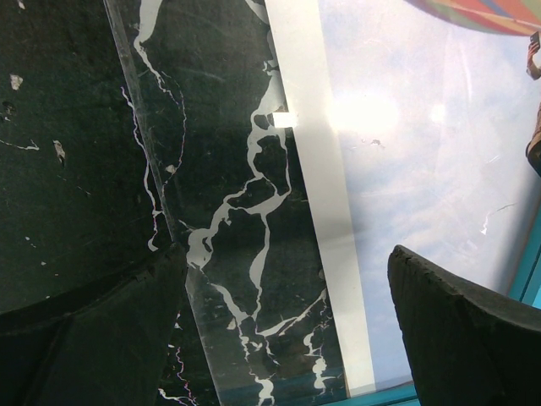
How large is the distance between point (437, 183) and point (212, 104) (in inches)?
4.04

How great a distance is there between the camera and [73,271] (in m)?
0.15

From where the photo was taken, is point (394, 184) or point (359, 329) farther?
point (359, 329)

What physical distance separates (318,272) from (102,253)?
9.5cm

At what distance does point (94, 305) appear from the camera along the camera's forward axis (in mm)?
85

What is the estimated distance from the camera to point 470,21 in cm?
12.7

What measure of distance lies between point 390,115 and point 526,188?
0.09 m

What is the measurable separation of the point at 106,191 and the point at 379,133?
0.11 meters

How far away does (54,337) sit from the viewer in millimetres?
69

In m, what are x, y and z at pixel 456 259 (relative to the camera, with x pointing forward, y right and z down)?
(0.185, 0.098, 0.029)

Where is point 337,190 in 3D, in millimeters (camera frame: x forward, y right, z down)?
(154, 29, -5)

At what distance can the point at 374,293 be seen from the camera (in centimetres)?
18.6

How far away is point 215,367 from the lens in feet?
0.64

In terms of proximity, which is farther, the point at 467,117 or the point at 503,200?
the point at 503,200

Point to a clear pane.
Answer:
(227,203)

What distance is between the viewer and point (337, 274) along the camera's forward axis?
6.94 inches

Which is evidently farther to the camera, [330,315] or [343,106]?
[330,315]

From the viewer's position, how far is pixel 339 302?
18.6cm
